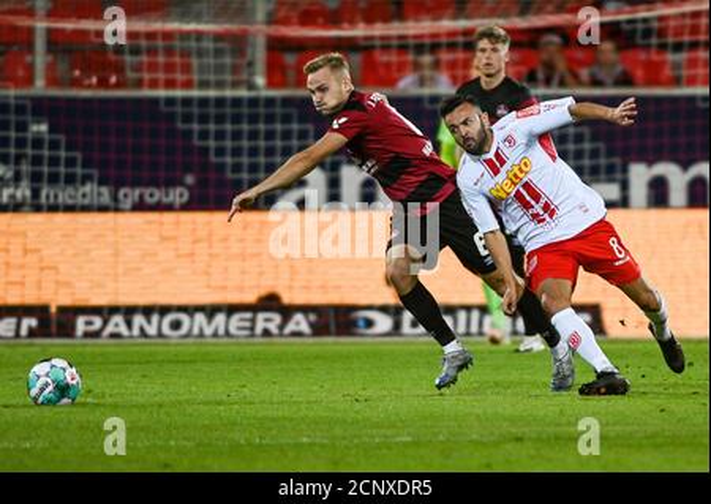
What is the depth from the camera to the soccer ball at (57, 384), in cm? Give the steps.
Edge pixels: (26, 383), (82, 383)
Physical size parallel to the image plane ≈ 31.8 cm
Apparent size = 82 - 26 = 56 px
Focal length ≈ 1660 px
Depth = focal length * physical size / apparent size = 1660 * 31.8 / 56 = 942.6 cm
